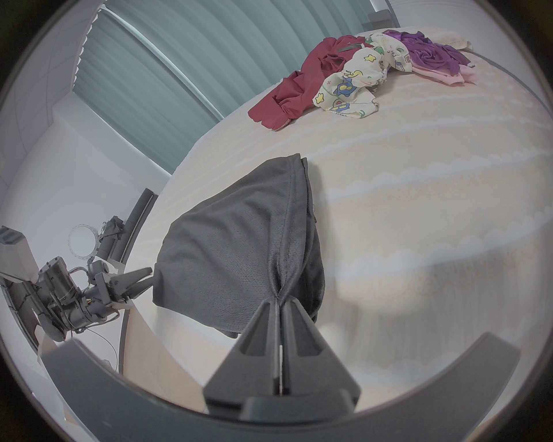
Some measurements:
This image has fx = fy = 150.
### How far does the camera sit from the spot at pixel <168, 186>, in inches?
34.9 in

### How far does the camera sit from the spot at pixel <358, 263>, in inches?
4.1 in

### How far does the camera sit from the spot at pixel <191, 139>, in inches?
65.8 in

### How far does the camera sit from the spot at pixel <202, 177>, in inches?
17.6 in

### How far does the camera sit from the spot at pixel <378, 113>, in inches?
6.5 in

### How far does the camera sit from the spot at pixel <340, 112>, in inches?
8.3 in

